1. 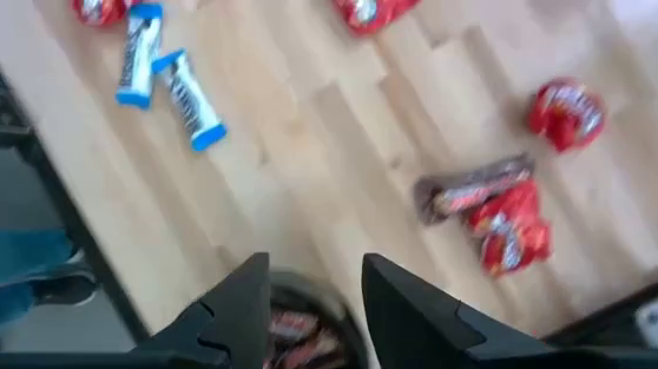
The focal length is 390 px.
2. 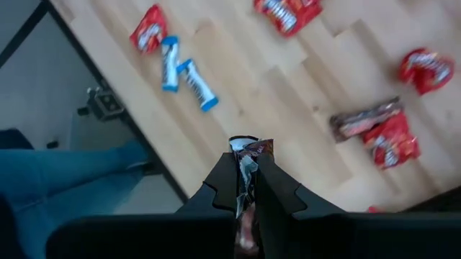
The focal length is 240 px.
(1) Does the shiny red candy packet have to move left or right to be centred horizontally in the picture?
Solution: left
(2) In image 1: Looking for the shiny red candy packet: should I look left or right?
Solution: right
